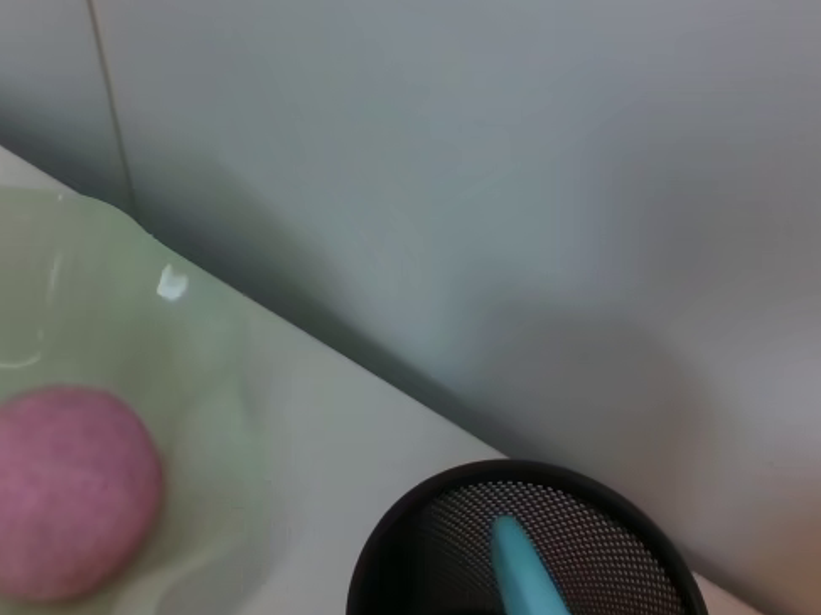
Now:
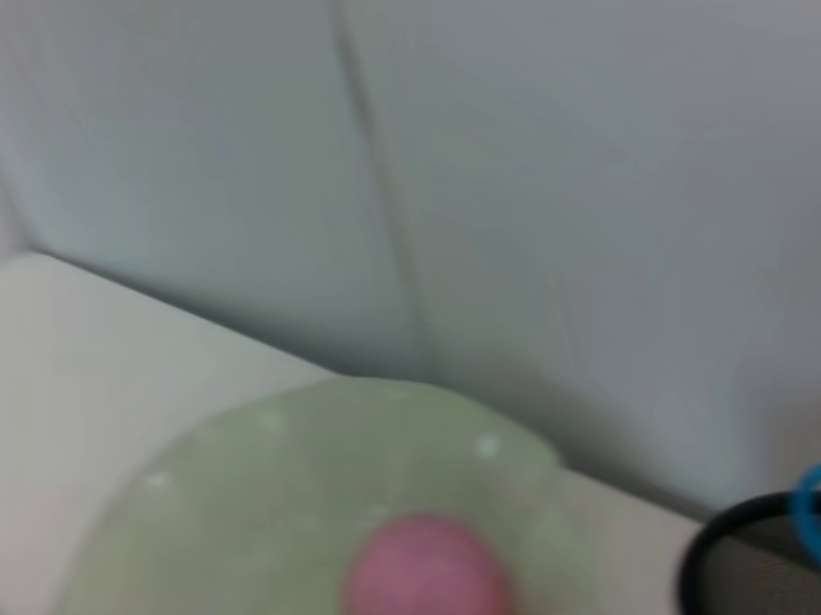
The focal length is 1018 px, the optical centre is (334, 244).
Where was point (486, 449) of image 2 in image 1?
[169, 293]
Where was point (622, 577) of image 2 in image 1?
[309, 446]
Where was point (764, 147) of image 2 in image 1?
[573, 10]
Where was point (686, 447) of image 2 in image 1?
[403, 304]
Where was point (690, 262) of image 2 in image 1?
[447, 122]
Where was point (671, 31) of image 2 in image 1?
out of view
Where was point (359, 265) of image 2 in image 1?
[34, 17]
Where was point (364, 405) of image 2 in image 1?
[21, 220]
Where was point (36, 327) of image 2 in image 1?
out of view
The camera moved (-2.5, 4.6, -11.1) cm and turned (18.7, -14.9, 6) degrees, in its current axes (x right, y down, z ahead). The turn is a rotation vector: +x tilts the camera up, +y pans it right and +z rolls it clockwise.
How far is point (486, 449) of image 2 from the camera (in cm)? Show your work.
Match in image 1: (169, 293)
Lens distortion: small
With the camera's turn undone = (169, 293) rotated by (-18.7, 14.9, -6) degrees = (460, 648)
Parallax in y = 648 − 449 = 199 px
Pixels from centre = 648 − 244 = 404 px
Depth = (focal length × move down − pixels from centre × move ahead) / parallax = (1018 × 4.6 − 404 × (-11.1)) / 199 = (4682.8 − (-4484.4)) / 199 = 9167.2 / 199 = 46.1 cm
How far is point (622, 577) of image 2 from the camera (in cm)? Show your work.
Match in image 1: (309, 446)
Lens distortion: small
With the camera's turn undone = (309, 446) rotated by (-18.7, 14.9, -6) degrees = (640, 832)
Parallax in y = 832 − 577 = 255 px
Pixels from centre = 832 − 244 = 588 px
Depth = (focal length × move down − pixels from centre × move ahead) / parallax = (1018 × 4.6 − 588 × (-11.1)) / 255 = (4682.8 − (-6526.8)) / 255 = 11209.6 / 255 = 44.0 cm
